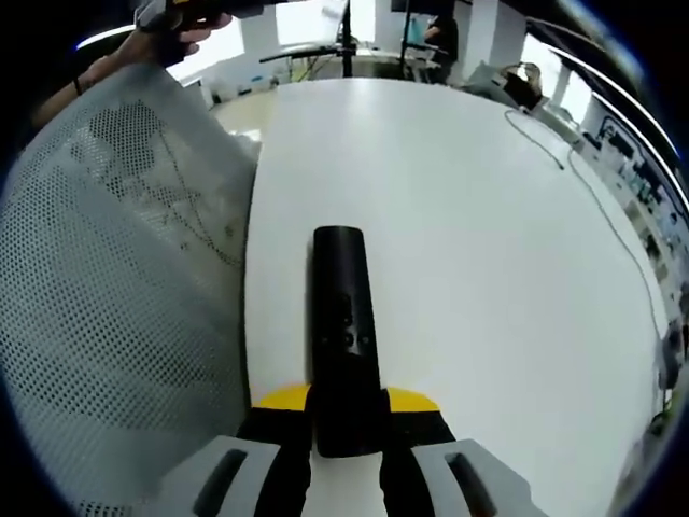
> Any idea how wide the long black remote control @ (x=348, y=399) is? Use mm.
~35mm.
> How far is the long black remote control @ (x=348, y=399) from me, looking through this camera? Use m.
~0.104m.
